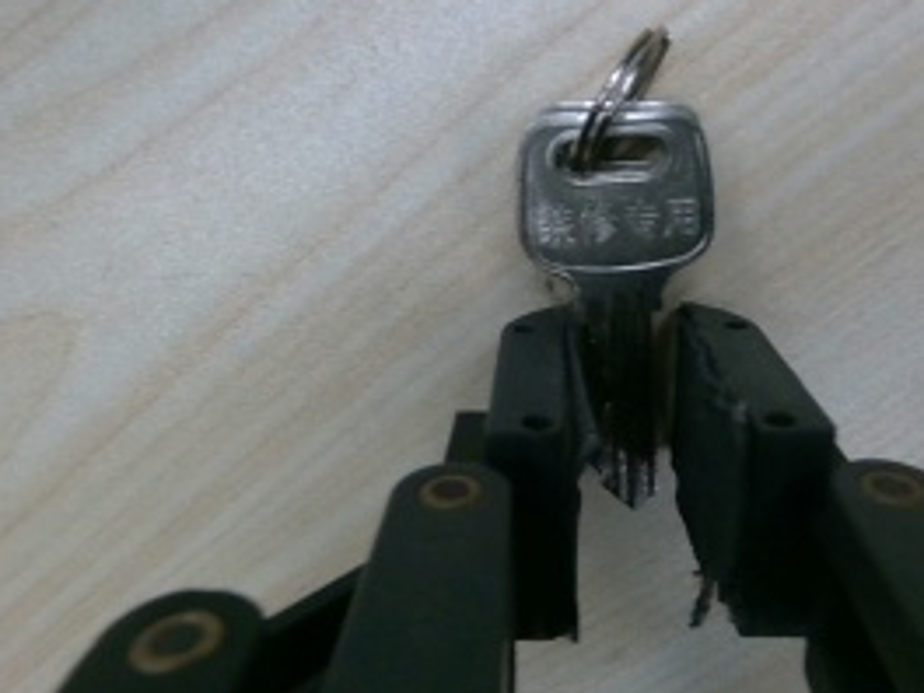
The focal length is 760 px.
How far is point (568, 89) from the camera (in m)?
0.104
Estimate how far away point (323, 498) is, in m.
0.116
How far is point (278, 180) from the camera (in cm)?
10.7
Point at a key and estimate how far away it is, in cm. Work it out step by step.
Location: (617, 218)
Endpoints: (616, 113), (616, 491)
Apparent span = 491 - 113 = 378 px
Actual span ≈ 4.7 cm
Depth = focal length × actual span / apparent span = 760 × 4.7 / 378 = 9.4 cm
